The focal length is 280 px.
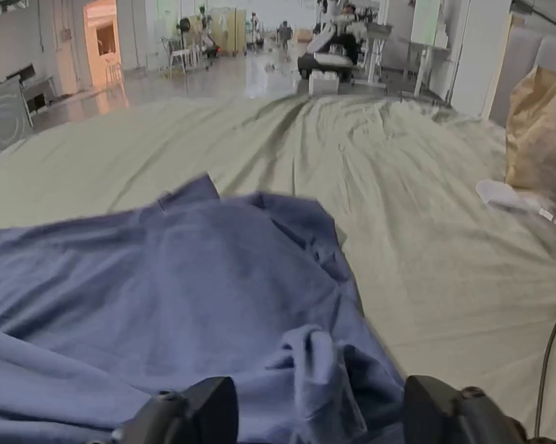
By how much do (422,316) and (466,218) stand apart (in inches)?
6.92

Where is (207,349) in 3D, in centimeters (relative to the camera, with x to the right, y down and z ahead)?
(-5.1, 8.7, 17.9)

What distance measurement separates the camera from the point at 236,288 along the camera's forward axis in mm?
201

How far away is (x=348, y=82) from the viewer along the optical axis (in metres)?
3.290

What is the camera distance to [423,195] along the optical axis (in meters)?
0.340

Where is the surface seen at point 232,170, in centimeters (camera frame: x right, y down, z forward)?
(-6.6, -7.4, 39.9)

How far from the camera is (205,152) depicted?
1.502 ft

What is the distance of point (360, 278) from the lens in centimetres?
23.8

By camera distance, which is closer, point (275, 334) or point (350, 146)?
point (275, 334)

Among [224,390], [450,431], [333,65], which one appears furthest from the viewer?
[333,65]

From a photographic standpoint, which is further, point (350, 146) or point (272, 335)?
point (350, 146)

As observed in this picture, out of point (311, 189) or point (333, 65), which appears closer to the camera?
point (311, 189)

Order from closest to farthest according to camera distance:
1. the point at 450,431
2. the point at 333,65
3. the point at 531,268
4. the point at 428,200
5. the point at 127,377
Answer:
the point at 450,431, the point at 127,377, the point at 531,268, the point at 428,200, the point at 333,65

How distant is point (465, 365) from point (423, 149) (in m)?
0.408

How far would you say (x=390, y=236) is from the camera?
0.914ft

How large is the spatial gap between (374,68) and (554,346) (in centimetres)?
382.9

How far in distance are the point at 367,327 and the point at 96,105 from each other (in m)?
5.277

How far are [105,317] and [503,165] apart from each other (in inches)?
26.30

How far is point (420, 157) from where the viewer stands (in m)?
0.430

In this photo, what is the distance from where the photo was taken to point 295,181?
1.214 ft

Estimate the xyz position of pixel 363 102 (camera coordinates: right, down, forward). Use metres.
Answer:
(0.227, -0.342, 0.723)

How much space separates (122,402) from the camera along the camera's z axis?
16.0 cm

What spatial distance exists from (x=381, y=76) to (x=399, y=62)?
819 millimetres
